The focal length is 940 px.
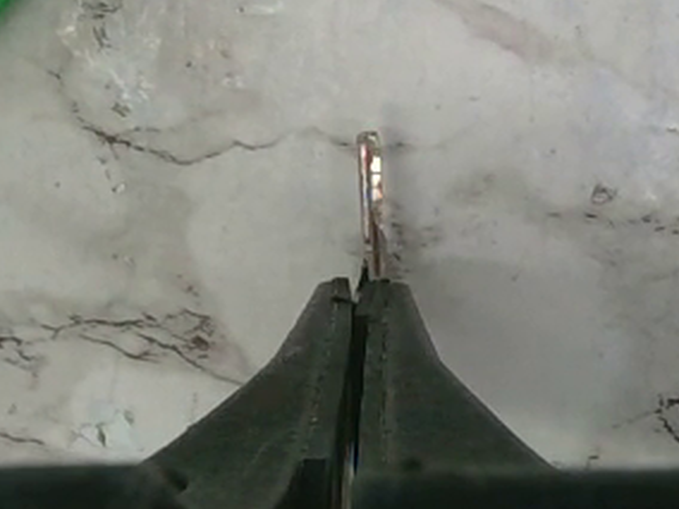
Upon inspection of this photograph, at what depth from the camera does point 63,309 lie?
0.18m

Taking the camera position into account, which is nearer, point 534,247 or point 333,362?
point 333,362

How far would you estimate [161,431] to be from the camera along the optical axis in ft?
0.61

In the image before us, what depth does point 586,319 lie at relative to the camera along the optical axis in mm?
161

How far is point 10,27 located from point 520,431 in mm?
113

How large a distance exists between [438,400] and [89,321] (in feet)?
0.32

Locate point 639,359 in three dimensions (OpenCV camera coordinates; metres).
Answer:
(0.053, 0.018, 0.163)

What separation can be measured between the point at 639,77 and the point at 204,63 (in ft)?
0.23

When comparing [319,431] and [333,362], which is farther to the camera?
[333,362]

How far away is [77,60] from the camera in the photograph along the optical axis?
155mm

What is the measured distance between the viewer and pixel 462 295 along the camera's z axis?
0.535 feet

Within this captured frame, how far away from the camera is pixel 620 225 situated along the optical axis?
153mm

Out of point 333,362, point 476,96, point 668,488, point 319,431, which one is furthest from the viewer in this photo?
point 476,96

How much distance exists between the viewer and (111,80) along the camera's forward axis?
0.512 ft

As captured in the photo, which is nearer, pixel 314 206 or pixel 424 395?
pixel 424 395

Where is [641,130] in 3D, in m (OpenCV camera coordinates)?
(0.048, -0.020, 0.145)

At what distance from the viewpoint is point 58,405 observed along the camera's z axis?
7.35 inches

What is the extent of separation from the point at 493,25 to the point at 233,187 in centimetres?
5.2

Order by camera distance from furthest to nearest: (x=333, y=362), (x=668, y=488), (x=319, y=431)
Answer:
(x=333, y=362) > (x=319, y=431) > (x=668, y=488)

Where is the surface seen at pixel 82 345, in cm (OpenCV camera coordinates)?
(-4.8, 1.7, 18.0)

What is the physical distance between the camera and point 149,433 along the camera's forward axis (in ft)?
0.61

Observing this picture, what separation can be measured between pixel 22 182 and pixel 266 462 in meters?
0.10

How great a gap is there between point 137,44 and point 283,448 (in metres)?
0.09
